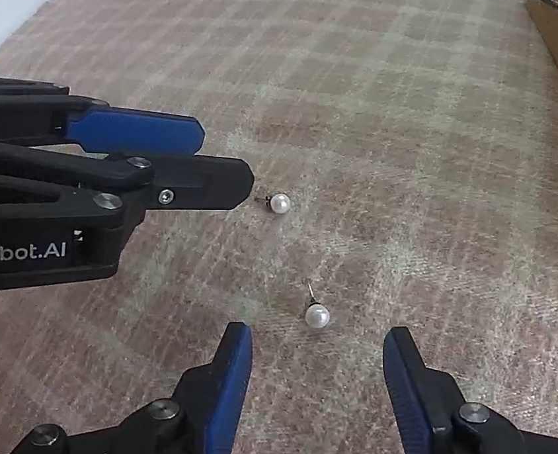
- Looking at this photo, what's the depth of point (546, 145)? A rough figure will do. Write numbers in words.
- Sixteen centimetres
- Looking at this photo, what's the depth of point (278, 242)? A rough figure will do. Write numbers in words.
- Seventeen centimetres
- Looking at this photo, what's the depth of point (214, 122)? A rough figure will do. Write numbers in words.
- Twenty-two centimetres
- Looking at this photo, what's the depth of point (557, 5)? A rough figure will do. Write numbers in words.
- Twelve centimetres
